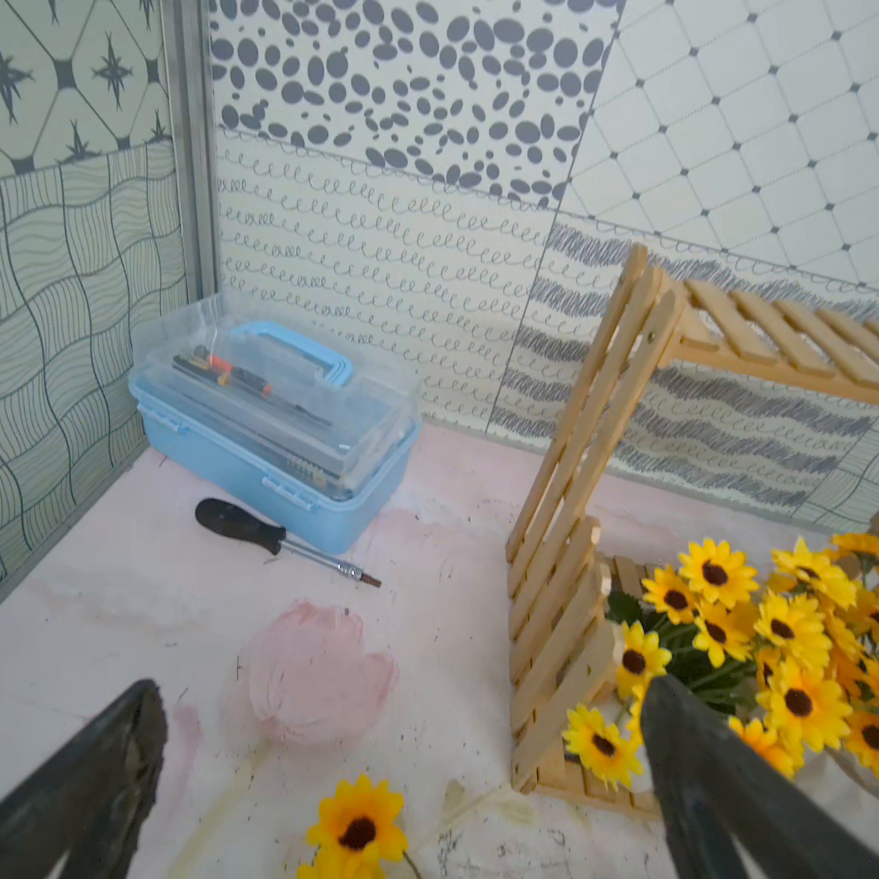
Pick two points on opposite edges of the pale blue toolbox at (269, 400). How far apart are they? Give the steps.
Actual size ~ 16.6 cm
Edges: (231, 493), (300, 328)
Size in the image = sqrt((300 - 231)**2 + (493 - 328)**2) = 179 px
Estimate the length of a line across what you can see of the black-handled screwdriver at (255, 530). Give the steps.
Actual size ~ 16.1 cm
Edges: (195, 508), (363, 570)
Size in the image = sqrt((363 - 195)**2 + (570 - 508)**2) = 179 px
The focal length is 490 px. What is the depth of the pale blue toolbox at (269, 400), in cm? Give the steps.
Depth = focal length * actual size / size in the image = 490 * 16.6 / 179 = 45.4 cm
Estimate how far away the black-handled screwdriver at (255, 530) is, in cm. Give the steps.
Depth = focal length * actual size / size in the image = 490 * 16.1 / 179 = 44.1 cm
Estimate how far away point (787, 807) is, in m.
0.064
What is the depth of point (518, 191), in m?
0.510
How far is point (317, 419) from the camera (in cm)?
46.2
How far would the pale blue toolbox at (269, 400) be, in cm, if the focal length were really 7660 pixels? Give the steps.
Depth = focal length * actual size / size in the image = 7660 * 16.6 / 179 = 710.4 cm
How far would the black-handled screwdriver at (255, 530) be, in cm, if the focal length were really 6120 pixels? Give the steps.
Depth = focal length * actual size / size in the image = 6120 * 16.1 / 179 = 550.5 cm
